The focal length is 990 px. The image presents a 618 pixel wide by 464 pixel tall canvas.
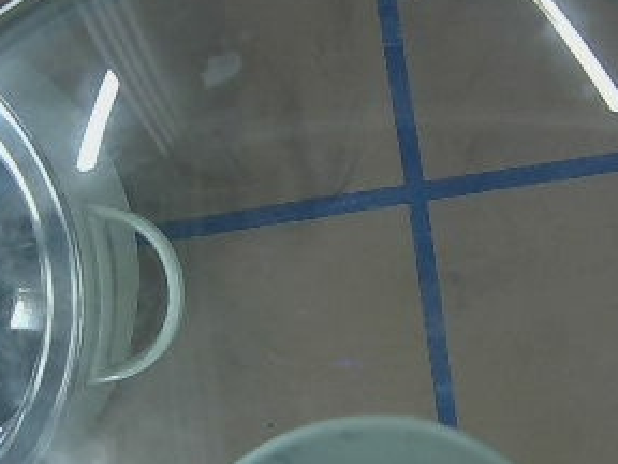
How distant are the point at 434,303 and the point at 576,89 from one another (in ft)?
0.425

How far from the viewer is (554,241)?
509 millimetres

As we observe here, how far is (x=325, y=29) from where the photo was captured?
18.37 inches

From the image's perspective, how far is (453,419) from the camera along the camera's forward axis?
1.689 feet

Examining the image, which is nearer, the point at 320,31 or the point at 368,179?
the point at 320,31

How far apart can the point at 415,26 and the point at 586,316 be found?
0.173 metres

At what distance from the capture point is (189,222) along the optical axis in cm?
50.5

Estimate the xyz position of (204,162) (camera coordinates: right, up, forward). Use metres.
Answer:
(-0.052, 0.035, 0.498)

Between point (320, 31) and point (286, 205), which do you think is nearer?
point (320, 31)

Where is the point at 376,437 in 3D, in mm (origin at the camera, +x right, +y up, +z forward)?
(11, -32, 155)

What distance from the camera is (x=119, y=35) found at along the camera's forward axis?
0.686 feet

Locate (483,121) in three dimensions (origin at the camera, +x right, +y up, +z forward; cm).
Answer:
(8.9, 5.6, 50.3)

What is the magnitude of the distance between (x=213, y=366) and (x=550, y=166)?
0.659 ft

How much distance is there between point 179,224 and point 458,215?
0.142m

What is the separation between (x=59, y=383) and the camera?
33.6cm

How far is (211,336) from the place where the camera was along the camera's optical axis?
510 millimetres

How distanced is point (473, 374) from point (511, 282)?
0.052 metres

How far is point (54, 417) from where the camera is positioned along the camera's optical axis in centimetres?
34.7

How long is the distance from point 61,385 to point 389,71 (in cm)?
23.4

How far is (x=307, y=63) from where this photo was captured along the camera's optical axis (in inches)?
18.58
